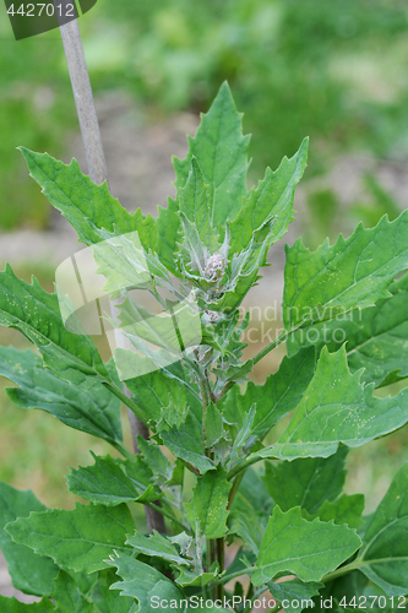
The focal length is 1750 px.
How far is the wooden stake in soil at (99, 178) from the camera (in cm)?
93.6
